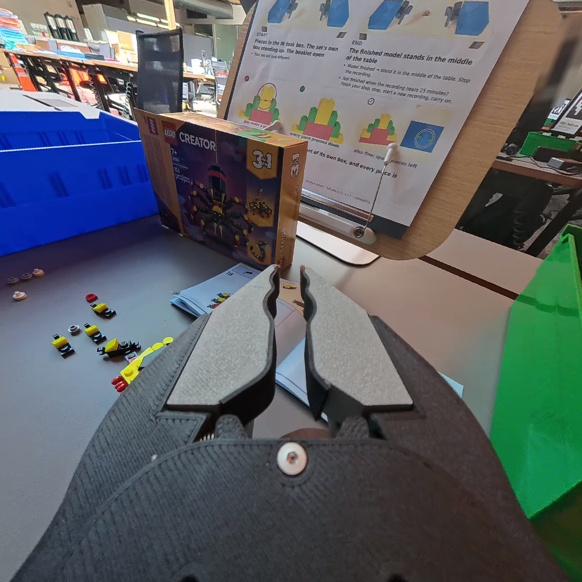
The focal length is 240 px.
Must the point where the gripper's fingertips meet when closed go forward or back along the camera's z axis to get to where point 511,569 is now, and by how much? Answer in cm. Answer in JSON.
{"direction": "back", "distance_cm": 11.5}

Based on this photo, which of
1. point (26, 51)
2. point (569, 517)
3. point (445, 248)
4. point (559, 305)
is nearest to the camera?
point (569, 517)

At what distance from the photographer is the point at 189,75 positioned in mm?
3804

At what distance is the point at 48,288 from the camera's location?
0.798ft

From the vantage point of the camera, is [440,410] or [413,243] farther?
[413,243]

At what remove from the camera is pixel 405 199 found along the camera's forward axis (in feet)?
0.815

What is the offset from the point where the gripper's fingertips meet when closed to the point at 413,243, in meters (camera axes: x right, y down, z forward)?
(0.126, -0.035, 0.098)

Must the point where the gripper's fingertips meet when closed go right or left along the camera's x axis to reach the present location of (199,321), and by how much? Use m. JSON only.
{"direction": "left", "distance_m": 0.034}

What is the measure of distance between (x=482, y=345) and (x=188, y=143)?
1.201 feet

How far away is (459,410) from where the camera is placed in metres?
0.063

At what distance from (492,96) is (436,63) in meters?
0.060

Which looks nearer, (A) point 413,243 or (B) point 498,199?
(A) point 413,243

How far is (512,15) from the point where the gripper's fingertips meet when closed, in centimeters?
28.7

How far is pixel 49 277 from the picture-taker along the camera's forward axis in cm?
25.4

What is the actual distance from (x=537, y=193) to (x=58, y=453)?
2.147m

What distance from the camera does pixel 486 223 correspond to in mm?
1696

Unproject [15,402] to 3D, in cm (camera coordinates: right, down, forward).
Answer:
(-18.6, 7.5, 16.4)

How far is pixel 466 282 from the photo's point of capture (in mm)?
335

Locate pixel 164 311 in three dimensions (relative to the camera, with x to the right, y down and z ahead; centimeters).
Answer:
(-12.4, 2.0, 23.8)

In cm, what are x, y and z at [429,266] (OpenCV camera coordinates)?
(20.2, -3.6, 35.6)

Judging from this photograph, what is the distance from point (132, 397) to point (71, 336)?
0.658 ft

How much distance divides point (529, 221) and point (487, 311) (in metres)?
1.914

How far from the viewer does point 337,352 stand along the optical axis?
3.13 inches

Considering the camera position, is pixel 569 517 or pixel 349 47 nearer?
pixel 569 517

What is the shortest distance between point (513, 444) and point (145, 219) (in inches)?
18.11

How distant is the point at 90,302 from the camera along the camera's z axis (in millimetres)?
235

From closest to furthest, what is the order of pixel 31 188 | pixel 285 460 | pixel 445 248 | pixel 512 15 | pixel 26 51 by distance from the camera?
pixel 285 460, pixel 512 15, pixel 31 188, pixel 445 248, pixel 26 51
